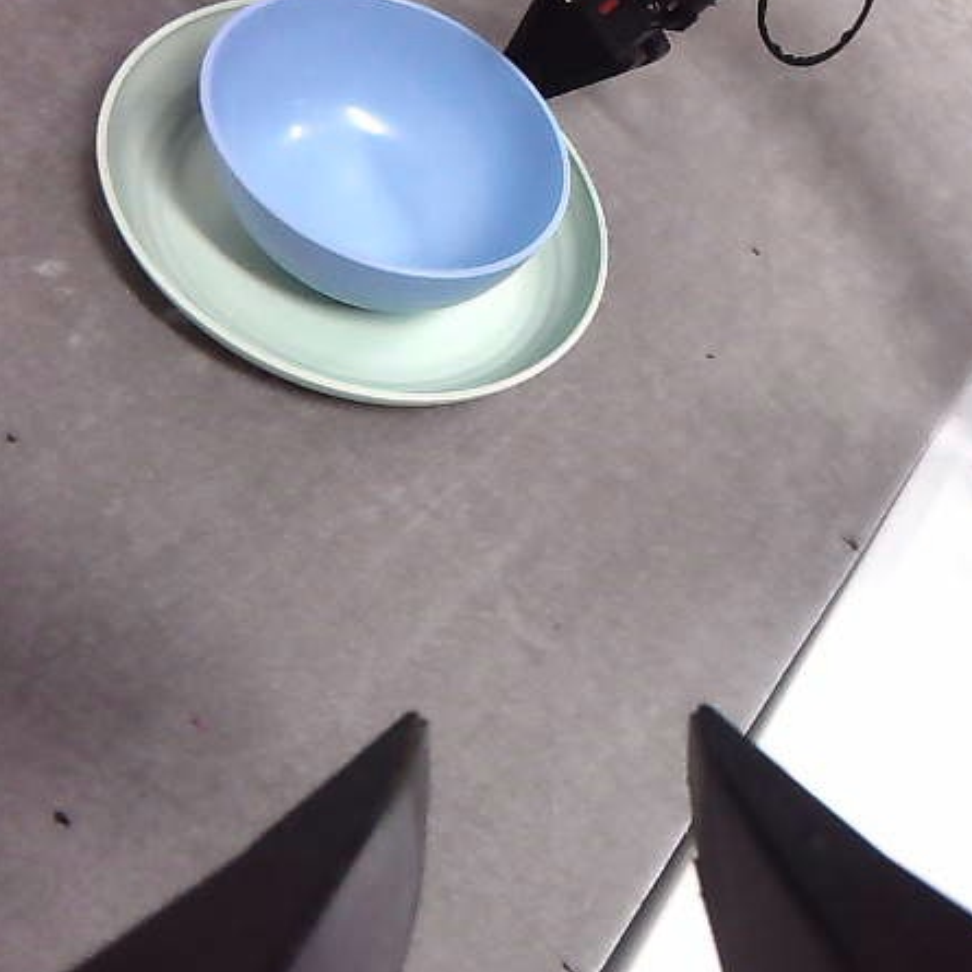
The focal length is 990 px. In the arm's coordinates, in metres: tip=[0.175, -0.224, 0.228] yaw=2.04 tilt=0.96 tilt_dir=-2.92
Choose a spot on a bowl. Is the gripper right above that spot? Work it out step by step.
Bowl: pixel (383, 140)
Where the gripper would land: (334, 967)
Error right in the image ≈ -0.019 m (measured in the arm's xy plane; from this camera angle, the point appears right of the landing spot)
Error up in the image ≈ 0.323 m
Image right, in the arm's axes = (cos(yaw), sin(yaw)) = (cos(2.04), sin(2.04)) = (-0.452, 0.892)
Image up, in the arm's axes = (-sin(yaw), cos(yaw)) = (-0.892, -0.452)
Move = error right · image right + error up · image up = -0.019 · (-0.452, 0.892) + 0.323 · (-0.892, -0.452) = (-0.280, -0.163) m
New position = tip + move = (0.175, -0.224) + (-0.280, -0.163) = (-0.105, -0.387) m
Distance to move = √((-0.280)² + (-0.163)²) = 0.324 m
Lined up (within 0.02 m)? 0.324 ≥ 0.02, so no
